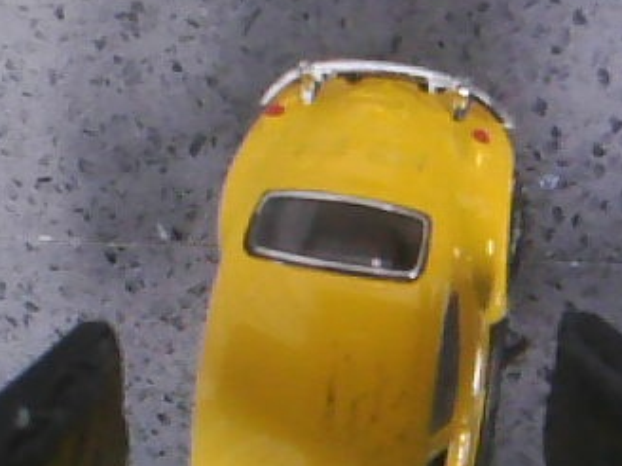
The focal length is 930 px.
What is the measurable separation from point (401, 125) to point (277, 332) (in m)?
0.03

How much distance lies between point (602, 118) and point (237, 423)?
7.2cm

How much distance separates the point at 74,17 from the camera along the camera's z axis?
0.552 ft

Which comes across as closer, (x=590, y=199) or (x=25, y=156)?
(x=590, y=199)

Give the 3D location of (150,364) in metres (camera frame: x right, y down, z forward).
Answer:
(-0.030, 0.024, 0.178)

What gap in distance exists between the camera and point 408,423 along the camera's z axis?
0.409ft

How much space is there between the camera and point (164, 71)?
165mm

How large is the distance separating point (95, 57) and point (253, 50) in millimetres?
30

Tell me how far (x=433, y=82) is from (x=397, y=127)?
11 mm

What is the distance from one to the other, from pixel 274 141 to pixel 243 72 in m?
0.03

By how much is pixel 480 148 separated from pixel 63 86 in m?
0.08

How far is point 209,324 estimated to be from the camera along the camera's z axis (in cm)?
13.3

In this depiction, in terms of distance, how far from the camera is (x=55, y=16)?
0.17m

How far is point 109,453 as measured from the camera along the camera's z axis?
111 millimetres

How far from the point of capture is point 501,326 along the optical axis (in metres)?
0.15

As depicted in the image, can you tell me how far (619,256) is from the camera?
14.8cm

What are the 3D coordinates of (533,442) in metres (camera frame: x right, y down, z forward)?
(0.037, 0.035, 0.158)

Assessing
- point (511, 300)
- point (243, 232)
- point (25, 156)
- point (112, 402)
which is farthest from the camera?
point (25, 156)

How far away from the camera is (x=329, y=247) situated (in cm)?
12.7

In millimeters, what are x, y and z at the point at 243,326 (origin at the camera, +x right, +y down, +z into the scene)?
(-9, 13, 130)

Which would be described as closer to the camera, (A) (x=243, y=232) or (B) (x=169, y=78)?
(A) (x=243, y=232)

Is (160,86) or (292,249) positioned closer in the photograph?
(292,249)

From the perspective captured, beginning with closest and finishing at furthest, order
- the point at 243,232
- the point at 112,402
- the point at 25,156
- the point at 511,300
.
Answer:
the point at 112,402, the point at 243,232, the point at 511,300, the point at 25,156
